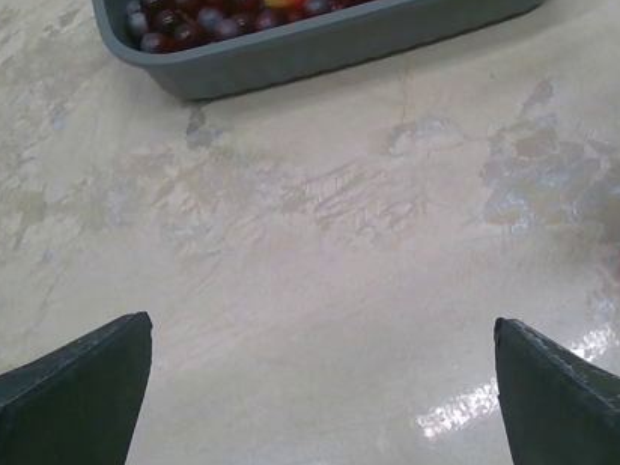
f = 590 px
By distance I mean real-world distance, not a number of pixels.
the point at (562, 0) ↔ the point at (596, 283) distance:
22.3 centimeters
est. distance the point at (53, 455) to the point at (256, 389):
23.7 centimeters
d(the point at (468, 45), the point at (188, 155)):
21.5 centimeters
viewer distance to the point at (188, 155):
42.1 centimeters
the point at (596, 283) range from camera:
31.8 centimeters
